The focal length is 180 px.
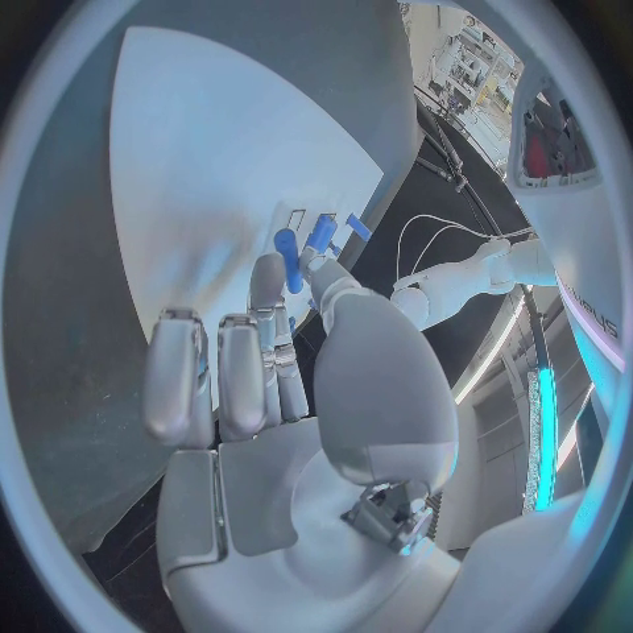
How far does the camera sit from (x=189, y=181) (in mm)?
60

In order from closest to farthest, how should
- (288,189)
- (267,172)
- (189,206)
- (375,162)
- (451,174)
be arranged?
(189,206)
(267,172)
(288,189)
(375,162)
(451,174)

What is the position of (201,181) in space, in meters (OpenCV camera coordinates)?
(-0.051, -0.051, 0.065)

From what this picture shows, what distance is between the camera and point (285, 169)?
105 millimetres

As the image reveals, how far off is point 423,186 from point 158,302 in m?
0.840

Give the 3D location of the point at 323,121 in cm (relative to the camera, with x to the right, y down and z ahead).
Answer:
(1.0, -11.3, 10.0)

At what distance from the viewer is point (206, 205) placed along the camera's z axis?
0.248 ft

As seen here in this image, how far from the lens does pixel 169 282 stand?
0.269 ft

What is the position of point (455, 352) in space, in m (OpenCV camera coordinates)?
(0.909, 0.188, 0.883)

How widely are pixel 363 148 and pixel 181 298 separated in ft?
0.720

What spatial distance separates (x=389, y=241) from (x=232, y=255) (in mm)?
802

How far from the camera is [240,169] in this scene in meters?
0.079

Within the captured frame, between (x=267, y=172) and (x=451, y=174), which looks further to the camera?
(x=451, y=174)

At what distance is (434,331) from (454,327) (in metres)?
0.134

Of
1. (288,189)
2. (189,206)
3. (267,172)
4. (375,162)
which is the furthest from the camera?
(375,162)

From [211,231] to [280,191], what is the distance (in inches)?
2.15

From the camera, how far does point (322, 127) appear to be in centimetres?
10.3

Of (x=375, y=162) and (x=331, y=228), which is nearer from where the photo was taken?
(x=331, y=228)

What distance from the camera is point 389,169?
30.5 cm

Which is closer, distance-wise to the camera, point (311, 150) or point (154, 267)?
point (154, 267)

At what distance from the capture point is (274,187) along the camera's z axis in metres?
0.109

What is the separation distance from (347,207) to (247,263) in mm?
176

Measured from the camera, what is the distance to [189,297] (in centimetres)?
10.3
